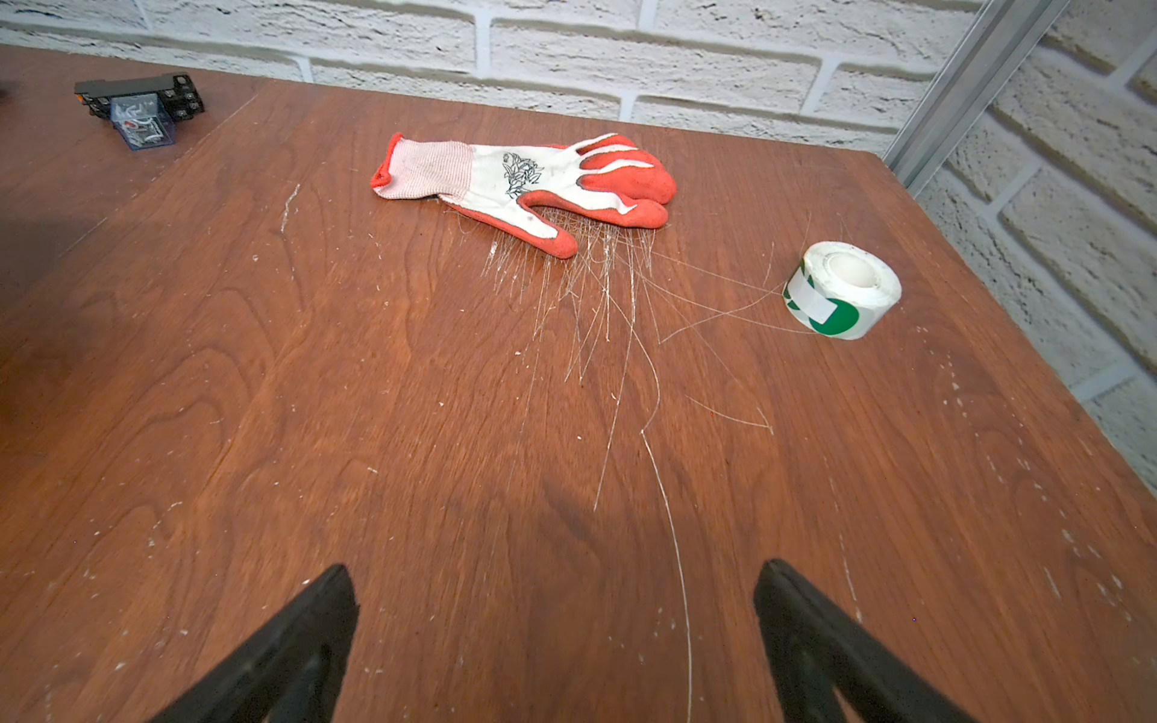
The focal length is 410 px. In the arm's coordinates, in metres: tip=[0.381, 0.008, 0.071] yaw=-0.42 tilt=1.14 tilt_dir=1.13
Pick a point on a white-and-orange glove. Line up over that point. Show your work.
White-and-orange glove: at (600, 179)
Where the gripper would land: (543, 626)
Gap right in the picture ≈ 0.039 m
Gap up in the picture ≈ 0.262 m
Picture right, in the arm's axes = (cos(yaw), sin(yaw)) = (cos(-0.42), sin(-0.42)) = (0.913, -0.408)
Picture up, in the arm's axes = (-sin(yaw), cos(yaw)) = (0.408, 0.913)
Move = gap right × picture right + gap up × picture up = 0.039 × (0.913, -0.408) + 0.262 × (0.408, 0.913) = (0.143, 0.223) m
Goal = tip + move = (0.381, 0.008) + (0.143, 0.223) = (0.524, 0.231) m
Length of the move = √(0.143² + 0.223²) = 0.265 m
Lined up before the move (within 0.02 m)? 0.265 ≥ 0.02, so no
